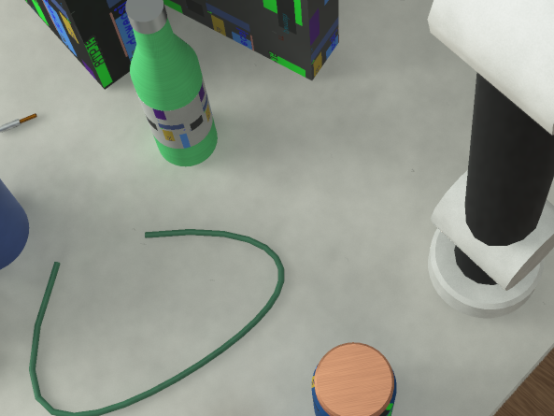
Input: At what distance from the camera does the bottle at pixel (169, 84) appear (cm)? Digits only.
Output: 83.8
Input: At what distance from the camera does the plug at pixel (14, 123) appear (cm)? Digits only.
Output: 99.7
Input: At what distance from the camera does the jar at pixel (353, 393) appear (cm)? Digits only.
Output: 78.3
